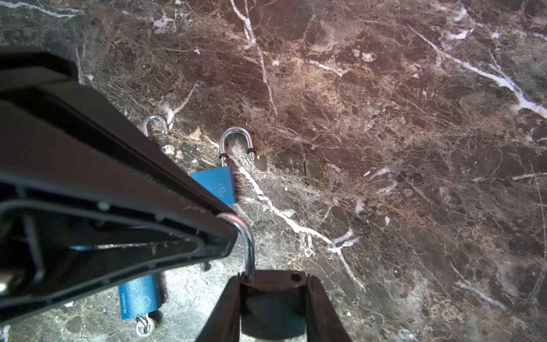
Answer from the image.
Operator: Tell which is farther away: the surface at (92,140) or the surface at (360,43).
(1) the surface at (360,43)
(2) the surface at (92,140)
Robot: (1)
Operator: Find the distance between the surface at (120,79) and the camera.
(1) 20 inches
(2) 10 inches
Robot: (2)
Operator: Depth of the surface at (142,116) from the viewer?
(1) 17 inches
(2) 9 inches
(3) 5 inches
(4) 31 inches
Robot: (2)
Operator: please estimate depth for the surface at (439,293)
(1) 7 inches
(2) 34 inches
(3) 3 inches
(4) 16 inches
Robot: (1)
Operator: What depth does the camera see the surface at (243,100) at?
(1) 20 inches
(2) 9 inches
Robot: (2)
